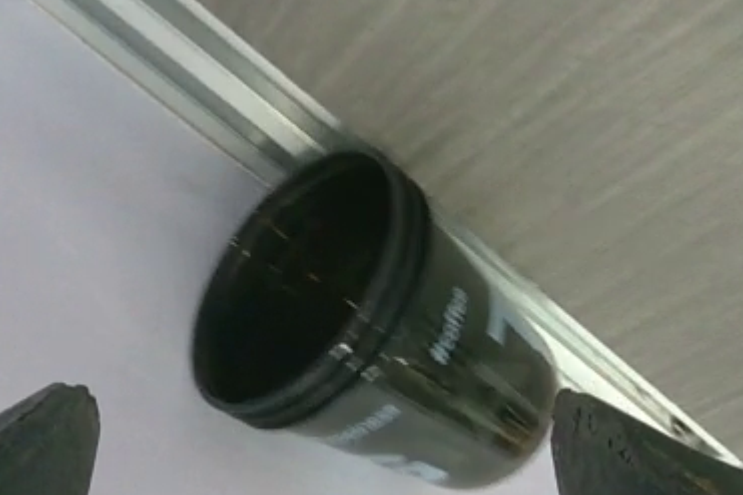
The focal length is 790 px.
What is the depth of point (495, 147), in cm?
22.6
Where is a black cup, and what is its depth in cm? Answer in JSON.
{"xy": [353, 331], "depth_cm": 20.5}
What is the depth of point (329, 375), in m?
0.206
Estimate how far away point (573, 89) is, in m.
0.208
